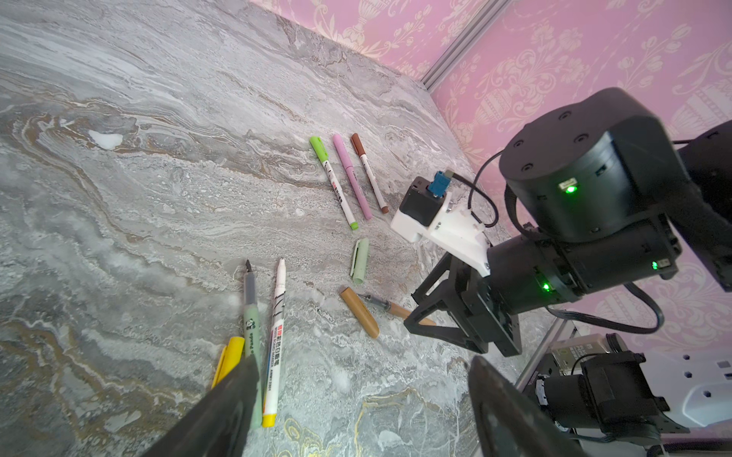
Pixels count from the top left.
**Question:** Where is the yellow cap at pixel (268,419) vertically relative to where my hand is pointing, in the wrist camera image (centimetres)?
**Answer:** down: 12.1 cm

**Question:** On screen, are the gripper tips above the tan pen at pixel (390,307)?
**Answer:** no

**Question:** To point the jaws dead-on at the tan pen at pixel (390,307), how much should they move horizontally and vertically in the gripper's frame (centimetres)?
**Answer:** right: 3.5 cm and down: 13.5 cm

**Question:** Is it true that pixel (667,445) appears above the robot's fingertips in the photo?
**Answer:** no

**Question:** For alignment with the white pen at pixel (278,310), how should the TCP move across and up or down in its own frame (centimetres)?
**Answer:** left: 7.5 cm and down: 8.2 cm

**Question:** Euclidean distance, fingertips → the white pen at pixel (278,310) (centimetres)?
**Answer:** approx. 16.0 cm

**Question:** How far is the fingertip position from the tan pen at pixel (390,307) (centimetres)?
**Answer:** approx. 22.3 cm

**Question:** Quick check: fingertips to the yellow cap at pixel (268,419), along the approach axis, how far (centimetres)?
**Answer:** approx. 5.0 cm

